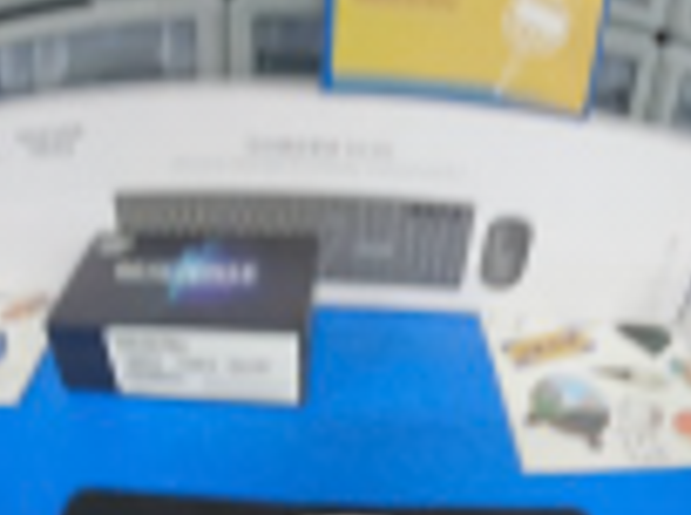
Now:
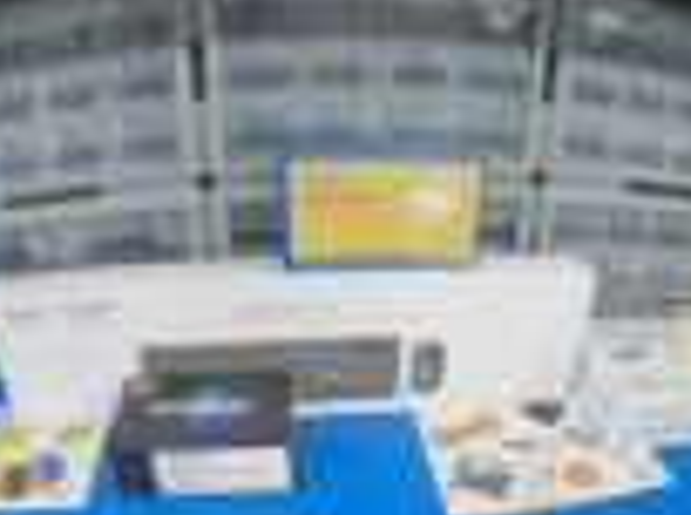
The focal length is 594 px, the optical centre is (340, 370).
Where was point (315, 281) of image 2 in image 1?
[362, 111]
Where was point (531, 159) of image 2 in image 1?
[657, 9]
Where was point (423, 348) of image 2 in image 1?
[502, 226]
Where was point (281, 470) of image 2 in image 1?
[286, 372]
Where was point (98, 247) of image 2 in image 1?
[82, 68]
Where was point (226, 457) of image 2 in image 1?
[210, 344]
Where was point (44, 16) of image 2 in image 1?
out of view
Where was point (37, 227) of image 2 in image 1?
[11, 46]
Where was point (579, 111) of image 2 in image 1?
out of view
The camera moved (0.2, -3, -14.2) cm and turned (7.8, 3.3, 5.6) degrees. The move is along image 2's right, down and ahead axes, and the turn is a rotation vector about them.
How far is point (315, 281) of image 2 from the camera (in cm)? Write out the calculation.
In image 1: (362, 111)
Lens distortion: too large to triangulate
Estimated depth: about 46.3 cm
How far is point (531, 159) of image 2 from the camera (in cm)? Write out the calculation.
In image 1: (657, 9)
Lens distortion: too large to triangulate
Estimated depth: about 48.1 cm
